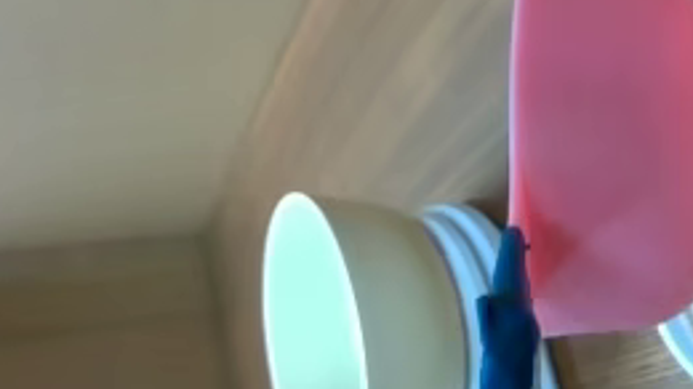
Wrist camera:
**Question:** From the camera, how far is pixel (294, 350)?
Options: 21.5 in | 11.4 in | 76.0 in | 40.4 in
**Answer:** 21.5 in

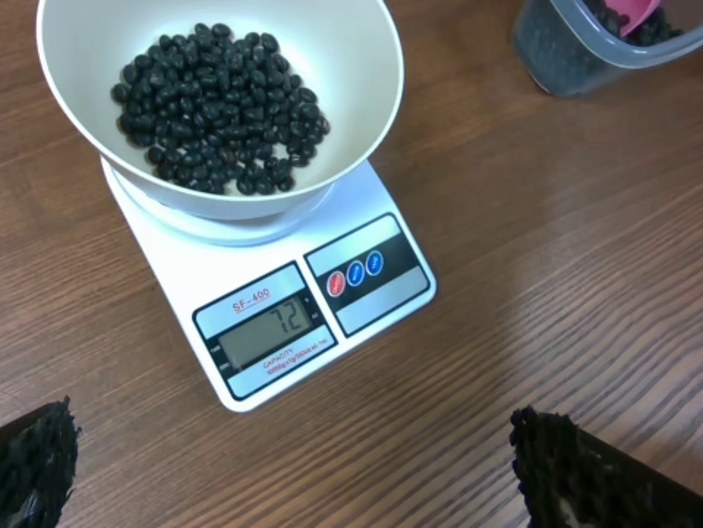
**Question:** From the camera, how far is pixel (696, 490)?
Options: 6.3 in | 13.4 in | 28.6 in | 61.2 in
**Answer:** 13.4 in

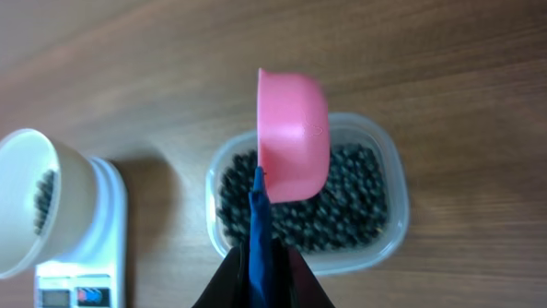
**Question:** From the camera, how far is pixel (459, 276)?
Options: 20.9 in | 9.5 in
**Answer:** 9.5 in

